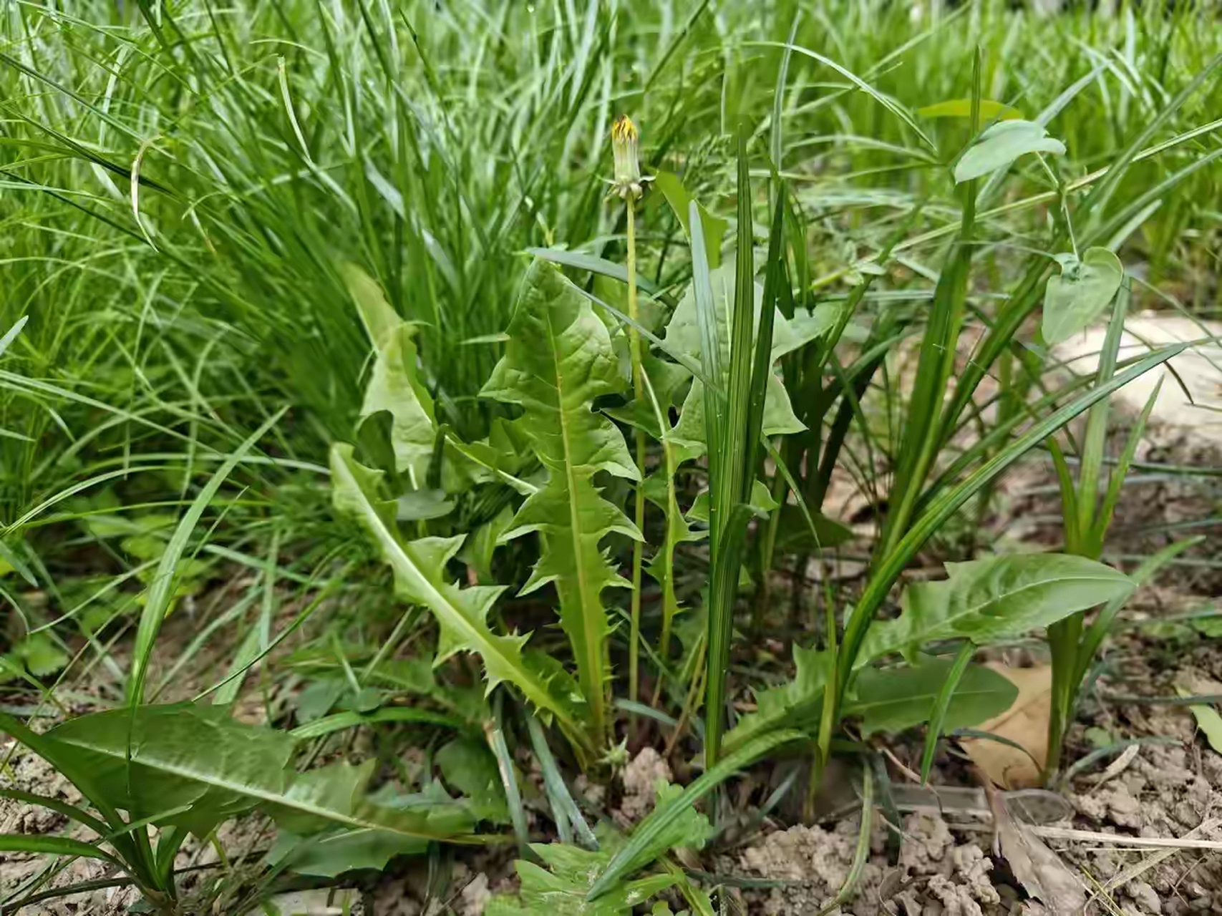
how long the yellow dandelion flower bud in real life 2.6 cm.
What's the biggest dimension of the dandelion leaf rosette at (x=570, y=458)? 16.4 cm.
real length of the heart-shaped leaf at (x=1079, y=292)? 3.4 cm.
How far from the camera would you say the dandelion leaf rosette at (x=570, y=458) is? 39.0 cm.
Work out which of the dry brown fallen leaf at (x=1017, y=731) and the green grass blade at (x=967, y=494) is closer to the camera. The green grass blade.
